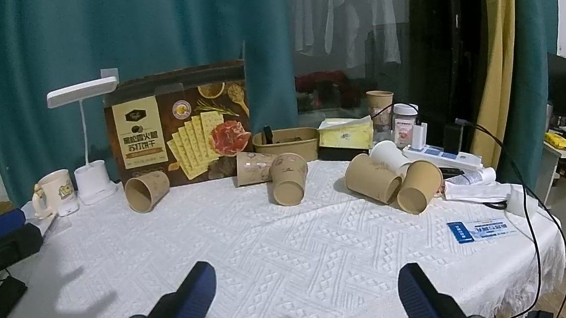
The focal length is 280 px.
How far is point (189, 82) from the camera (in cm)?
52.4
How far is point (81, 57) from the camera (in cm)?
48.5
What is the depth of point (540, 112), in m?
0.718
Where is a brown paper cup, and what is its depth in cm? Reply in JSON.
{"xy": [368, 178], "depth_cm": 47.6}
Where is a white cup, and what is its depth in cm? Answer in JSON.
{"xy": [386, 153], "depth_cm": 54.2}
